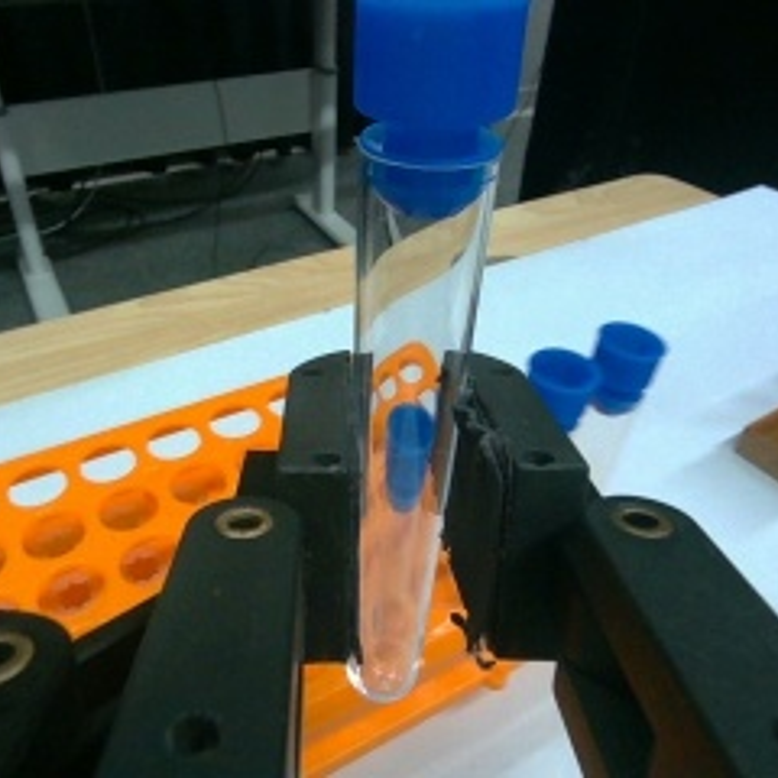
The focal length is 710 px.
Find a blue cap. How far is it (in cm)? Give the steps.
Position in the image: (633, 348)
Edges: (598, 410), (638, 328)
Apparent size = sqrt((638 - 598)**2 + (410 - 328)**2) = 91 px
Physical size ~ 2.2 cm
Depth = focal length * physical size / apparent size = 710 * 2.2 / 91 = 17.2 cm
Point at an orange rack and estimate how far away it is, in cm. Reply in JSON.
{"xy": [43, 533], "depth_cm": 21.0}
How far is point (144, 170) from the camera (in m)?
2.10
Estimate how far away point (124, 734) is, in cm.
4.8
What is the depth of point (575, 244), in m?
0.47
